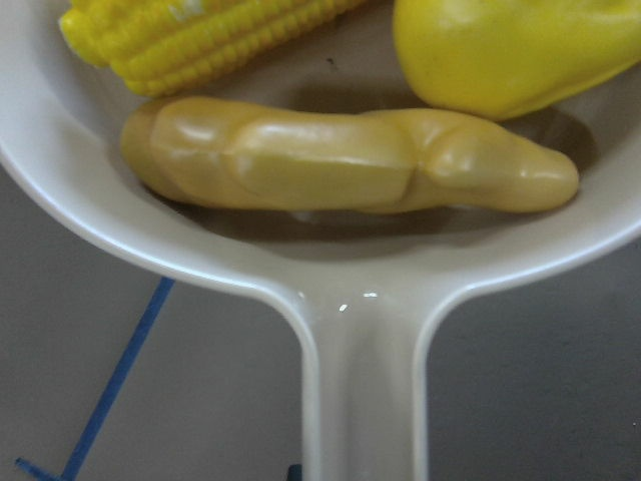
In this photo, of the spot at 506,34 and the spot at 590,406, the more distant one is the spot at 590,406.
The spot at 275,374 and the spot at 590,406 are 24.7 cm apart.
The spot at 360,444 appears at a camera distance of 11.5 cm.
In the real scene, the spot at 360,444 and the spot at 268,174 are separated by 7.1 cm, point to point.
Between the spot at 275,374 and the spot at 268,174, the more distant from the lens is the spot at 275,374.
